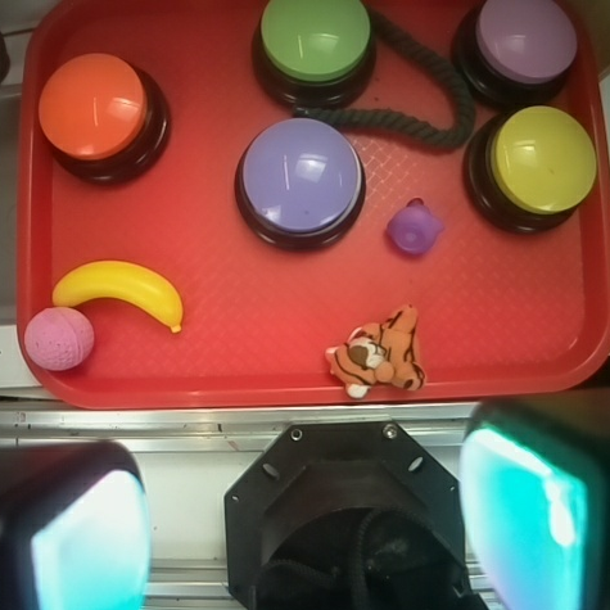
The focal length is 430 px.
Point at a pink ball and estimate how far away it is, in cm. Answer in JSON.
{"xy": [58, 337], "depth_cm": 24.8}
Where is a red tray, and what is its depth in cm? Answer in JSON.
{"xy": [215, 373], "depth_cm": 28.1}
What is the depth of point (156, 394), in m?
0.270
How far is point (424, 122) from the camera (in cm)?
28.3
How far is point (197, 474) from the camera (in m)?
0.278
